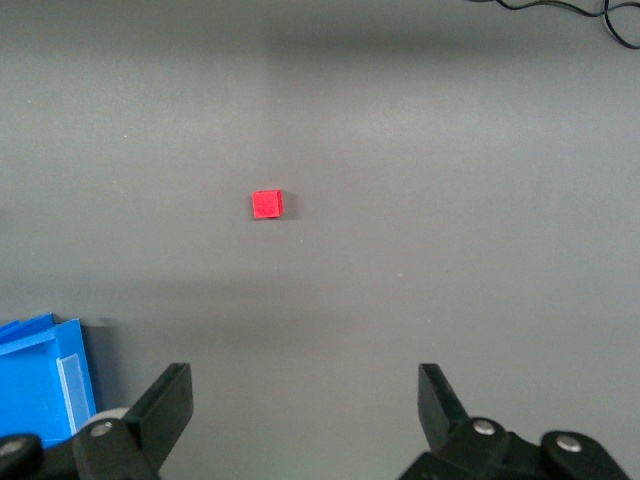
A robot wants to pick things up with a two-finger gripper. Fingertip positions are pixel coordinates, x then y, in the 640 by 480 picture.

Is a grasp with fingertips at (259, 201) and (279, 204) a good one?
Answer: No

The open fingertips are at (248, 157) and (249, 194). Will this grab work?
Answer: No

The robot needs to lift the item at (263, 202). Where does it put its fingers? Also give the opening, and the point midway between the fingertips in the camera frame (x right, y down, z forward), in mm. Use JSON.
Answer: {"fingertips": [[249, 203], [289, 201]], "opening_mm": 60, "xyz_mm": [-80, -58, 577]}

